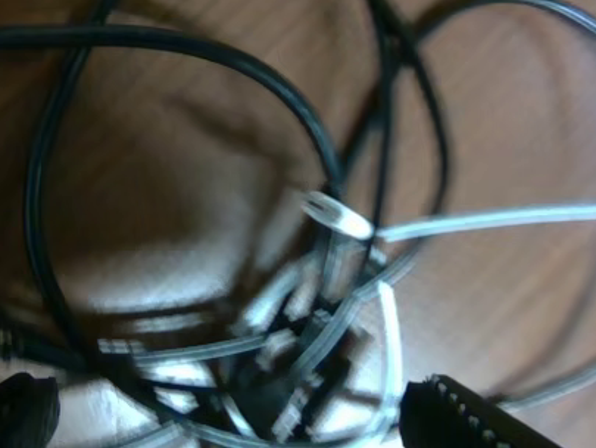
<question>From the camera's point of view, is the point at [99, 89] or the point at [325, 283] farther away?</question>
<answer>The point at [325, 283]</answer>
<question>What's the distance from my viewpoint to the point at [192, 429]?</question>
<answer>5.4 inches</answer>
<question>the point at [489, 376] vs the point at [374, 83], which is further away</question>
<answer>The point at [489, 376]</answer>
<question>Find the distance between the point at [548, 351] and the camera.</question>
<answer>8.1 inches</answer>
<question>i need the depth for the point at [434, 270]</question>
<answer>6.8 inches</answer>
